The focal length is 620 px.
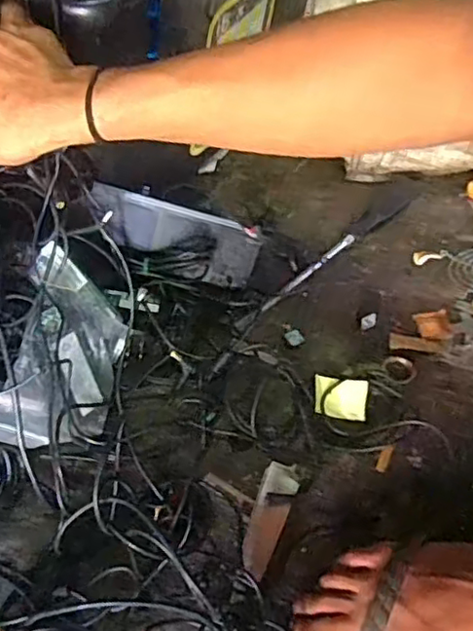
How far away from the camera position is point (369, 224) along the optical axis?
0.747 metres

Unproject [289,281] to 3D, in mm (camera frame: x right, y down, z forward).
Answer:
(53, -34, 694)

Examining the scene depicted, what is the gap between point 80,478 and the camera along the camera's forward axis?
1.747ft

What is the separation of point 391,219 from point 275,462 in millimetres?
329

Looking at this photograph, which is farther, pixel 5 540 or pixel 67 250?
pixel 67 250

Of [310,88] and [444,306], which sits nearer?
[310,88]

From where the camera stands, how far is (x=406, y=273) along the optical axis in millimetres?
714

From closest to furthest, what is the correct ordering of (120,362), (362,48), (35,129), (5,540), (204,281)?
1. (362,48)
2. (35,129)
3. (5,540)
4. (120,362)
5. (204,281)

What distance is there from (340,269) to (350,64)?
374 mm

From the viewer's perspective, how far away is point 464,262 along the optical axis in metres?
0.723

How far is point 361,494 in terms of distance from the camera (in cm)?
56.6

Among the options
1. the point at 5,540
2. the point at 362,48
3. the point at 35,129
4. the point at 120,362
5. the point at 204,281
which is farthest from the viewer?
the point at 204,281

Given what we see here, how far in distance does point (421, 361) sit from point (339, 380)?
8.9cm

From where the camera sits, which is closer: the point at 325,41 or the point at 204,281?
the point at 325,41

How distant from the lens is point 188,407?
0.580 meters

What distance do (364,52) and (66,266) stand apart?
0.332 m

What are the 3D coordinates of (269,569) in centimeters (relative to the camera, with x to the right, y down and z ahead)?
(2.4, 20.8, 50.7)

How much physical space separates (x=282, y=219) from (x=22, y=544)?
1.489 feet

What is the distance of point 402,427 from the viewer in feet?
1.947

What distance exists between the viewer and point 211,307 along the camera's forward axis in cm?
63.9

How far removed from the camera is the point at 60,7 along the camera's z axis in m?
0.471

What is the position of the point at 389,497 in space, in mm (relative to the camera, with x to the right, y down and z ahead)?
(130, 161, 567)

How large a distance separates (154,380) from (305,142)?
0.283m
